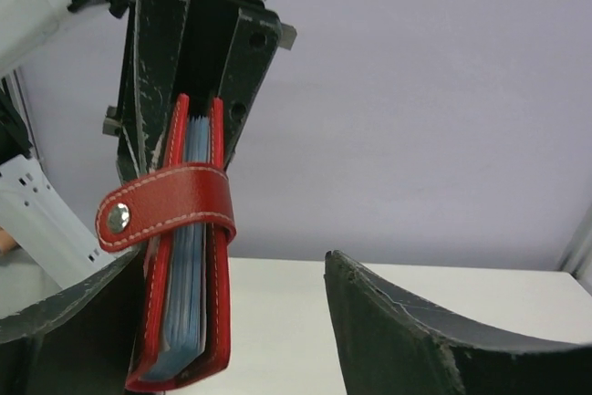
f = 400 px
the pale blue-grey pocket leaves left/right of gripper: Left
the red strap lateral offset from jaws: Left by 18 mm
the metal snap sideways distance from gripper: Left by 35 mm
